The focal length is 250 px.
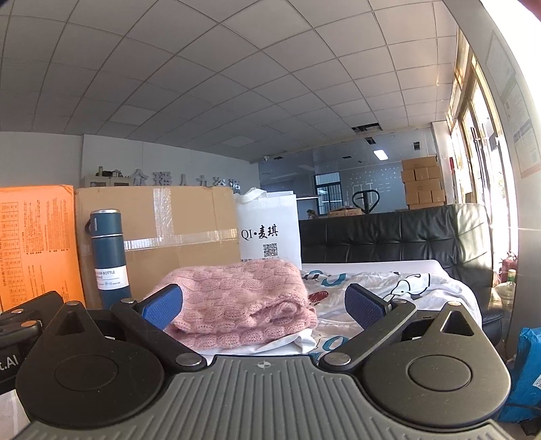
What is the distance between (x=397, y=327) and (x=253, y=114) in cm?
400.2

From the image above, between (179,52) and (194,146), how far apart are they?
9.347 ft

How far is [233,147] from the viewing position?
5.119 metres

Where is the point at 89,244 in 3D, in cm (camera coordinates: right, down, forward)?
(-34.8, 3.7, 42.4)

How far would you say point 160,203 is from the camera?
54.3 cm

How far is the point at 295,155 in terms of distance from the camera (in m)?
5.904

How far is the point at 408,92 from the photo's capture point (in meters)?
2.834

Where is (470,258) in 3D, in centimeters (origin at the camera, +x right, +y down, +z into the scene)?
(122.3, 19.4, 109.5)

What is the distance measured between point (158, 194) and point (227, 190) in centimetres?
19.4

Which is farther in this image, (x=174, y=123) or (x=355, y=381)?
(x=174, y=123)

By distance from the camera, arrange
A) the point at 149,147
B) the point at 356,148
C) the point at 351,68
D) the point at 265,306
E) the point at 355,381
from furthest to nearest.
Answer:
the point at 356,148 > the point at 149,147 > the point at 351,68 > the point at 265,306 > the point at 355,381

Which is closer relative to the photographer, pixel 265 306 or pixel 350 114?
pixel 265 306

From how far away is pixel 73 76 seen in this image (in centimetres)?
177.1

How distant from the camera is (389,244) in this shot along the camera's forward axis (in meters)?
1.472

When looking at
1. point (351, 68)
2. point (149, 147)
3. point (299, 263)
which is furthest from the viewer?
point (149, 147)

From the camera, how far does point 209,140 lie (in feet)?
15.060

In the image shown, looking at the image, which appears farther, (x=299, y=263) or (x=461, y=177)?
(x=461, y=177)

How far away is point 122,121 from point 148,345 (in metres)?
4.020

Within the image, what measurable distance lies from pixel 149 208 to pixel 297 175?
18.970ft

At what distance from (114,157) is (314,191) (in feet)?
14.387

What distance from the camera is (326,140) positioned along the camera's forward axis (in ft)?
16.591

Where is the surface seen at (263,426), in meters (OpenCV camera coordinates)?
(0.000, 0.038, 0.037)

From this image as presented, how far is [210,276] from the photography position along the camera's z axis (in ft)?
1.119
